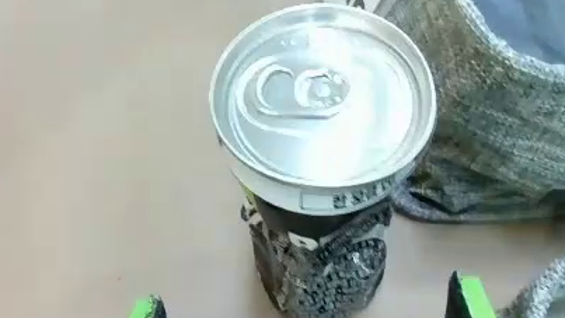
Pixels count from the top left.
the can located at (323, 97) physical width:
46mm
distance camera to the can located at (323, 97):
116mm
